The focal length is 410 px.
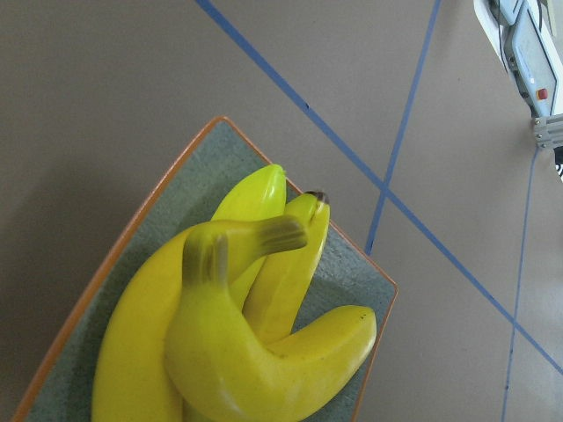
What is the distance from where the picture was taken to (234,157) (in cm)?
23.8

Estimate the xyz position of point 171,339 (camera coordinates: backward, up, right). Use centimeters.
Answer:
(-15.9, -5.0, -4.3)

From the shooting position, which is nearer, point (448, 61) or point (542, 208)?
point (448, 61)

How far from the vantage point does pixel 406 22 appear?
19.90 inches

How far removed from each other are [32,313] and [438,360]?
1.458ft

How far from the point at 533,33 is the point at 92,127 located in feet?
4.19

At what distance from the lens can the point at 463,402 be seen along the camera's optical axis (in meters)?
0.53

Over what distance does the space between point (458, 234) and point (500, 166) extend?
200 millimetres

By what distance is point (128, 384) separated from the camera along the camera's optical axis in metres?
0.16

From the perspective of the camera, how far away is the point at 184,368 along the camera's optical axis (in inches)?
6.13

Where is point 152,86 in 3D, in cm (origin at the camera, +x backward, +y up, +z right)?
(-27.5, 8.5, -8.7)

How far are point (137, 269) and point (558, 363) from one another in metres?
0.91

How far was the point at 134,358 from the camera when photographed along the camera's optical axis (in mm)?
159

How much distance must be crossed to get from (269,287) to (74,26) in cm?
19.4

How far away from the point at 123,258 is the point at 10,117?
10.6cm

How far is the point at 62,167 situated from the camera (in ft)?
0.77

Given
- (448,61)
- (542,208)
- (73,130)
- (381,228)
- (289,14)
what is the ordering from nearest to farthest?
(73,130) → (289,14) → (381,228) → (448,61) → (542,208)

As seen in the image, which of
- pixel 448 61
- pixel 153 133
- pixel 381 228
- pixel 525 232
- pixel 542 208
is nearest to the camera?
pixel 153 133

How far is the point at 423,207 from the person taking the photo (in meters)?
0.50

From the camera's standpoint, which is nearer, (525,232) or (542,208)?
(525,232)

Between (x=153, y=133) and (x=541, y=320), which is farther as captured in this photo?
(x=541, y=320)

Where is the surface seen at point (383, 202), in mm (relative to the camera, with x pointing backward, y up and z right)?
(-445, 11, 112)

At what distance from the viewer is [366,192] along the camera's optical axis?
42.5 centimetres
